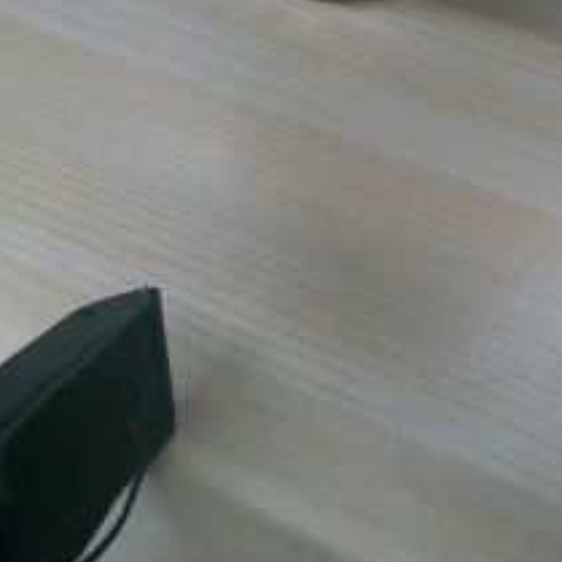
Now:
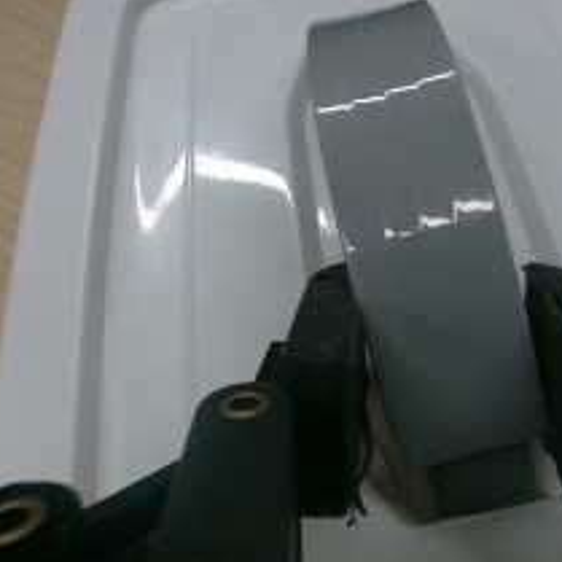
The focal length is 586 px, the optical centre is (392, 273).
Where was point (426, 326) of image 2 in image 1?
out of view
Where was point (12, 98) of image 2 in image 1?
out of view
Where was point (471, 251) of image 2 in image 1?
out of view
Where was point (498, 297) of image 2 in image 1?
out of view
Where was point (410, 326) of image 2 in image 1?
out of view
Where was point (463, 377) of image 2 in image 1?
out of view
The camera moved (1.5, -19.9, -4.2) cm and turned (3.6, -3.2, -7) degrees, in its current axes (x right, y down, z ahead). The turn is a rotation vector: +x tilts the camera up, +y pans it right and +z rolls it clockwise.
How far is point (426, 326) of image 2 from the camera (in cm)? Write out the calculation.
Match in image 1: out of view, so can't triangulate
Depth by eye ≈ 9.0 cm
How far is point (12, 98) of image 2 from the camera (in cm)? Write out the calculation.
Match in image 1: out of view, so can't triangulate
Depth by eye ≈ 33.6 cm
